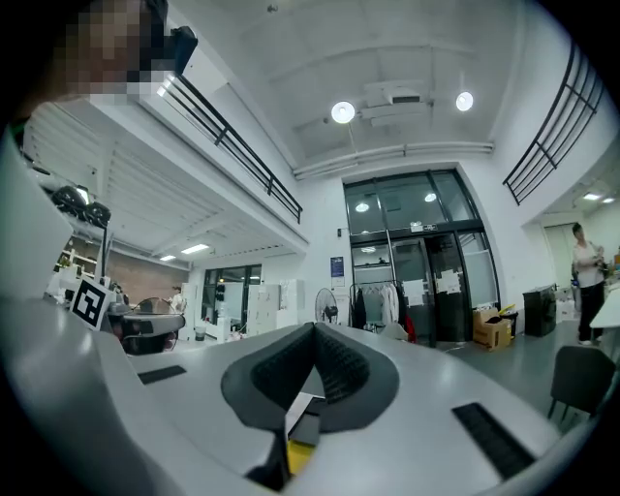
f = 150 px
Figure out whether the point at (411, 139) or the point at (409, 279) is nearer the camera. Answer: point at (409, 279)
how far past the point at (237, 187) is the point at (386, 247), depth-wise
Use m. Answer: 1.57
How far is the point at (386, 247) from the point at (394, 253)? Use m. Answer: 0.26
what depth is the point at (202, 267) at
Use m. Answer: 5.35
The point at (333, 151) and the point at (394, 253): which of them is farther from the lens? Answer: point at (333, 151)
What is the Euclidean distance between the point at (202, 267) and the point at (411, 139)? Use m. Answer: 9.17
